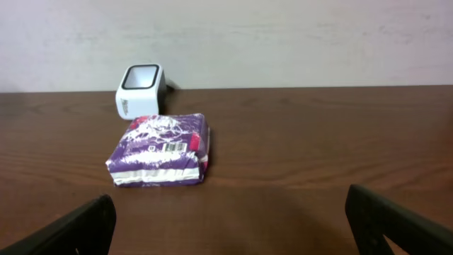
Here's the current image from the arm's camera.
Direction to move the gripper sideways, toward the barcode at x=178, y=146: left.
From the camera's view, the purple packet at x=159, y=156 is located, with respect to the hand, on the left.
